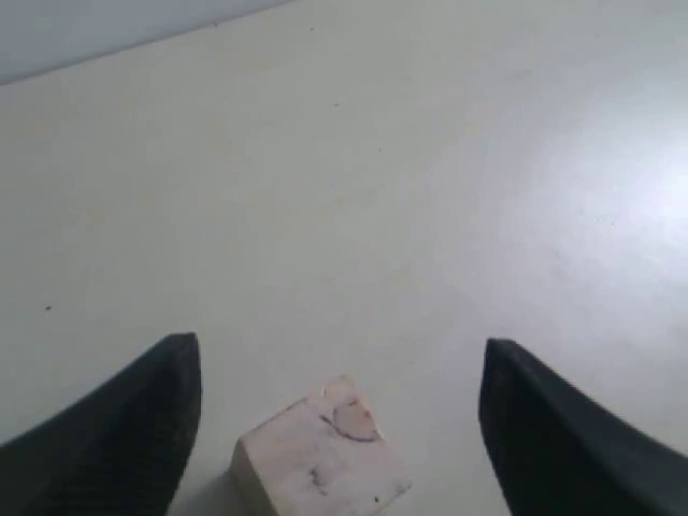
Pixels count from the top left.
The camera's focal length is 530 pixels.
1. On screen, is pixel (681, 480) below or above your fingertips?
Pixel (681, 480) appears below the fingertips in the picture.
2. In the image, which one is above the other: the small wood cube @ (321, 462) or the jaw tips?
The jaw tips appear above the small wood cube @ (321, 462) in the image.
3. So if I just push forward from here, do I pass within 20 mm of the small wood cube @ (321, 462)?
No.
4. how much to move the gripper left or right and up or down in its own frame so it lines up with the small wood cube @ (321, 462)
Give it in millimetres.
It's 7 mm left and 39 mm down in the gripper's frame.
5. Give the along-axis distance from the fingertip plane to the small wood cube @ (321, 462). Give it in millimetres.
Roughly 15 mm ahead of the tips.
